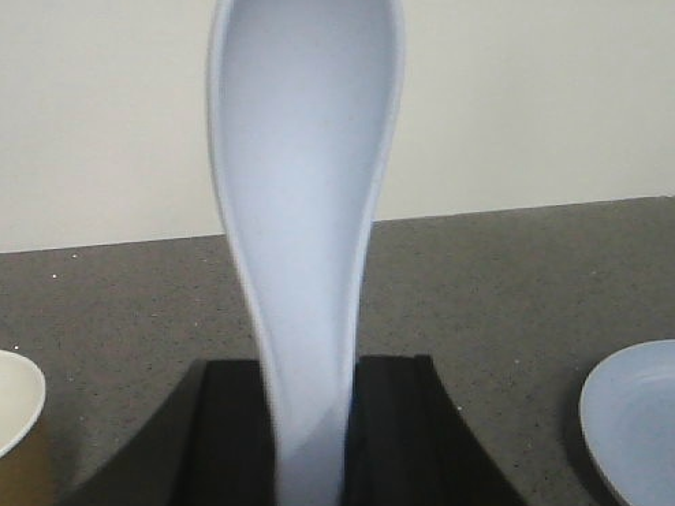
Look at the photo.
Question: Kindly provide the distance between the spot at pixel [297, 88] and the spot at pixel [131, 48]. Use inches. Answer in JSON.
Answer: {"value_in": 21.7}

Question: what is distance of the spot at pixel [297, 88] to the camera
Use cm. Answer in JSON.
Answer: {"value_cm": 12.1}

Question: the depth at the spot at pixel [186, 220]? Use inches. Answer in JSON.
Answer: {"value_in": 28.2}

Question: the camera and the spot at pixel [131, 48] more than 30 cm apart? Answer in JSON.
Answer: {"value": true}

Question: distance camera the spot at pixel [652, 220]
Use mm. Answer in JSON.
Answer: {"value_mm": 782}

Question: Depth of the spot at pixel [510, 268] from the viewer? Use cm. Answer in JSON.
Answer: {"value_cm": 68.7}

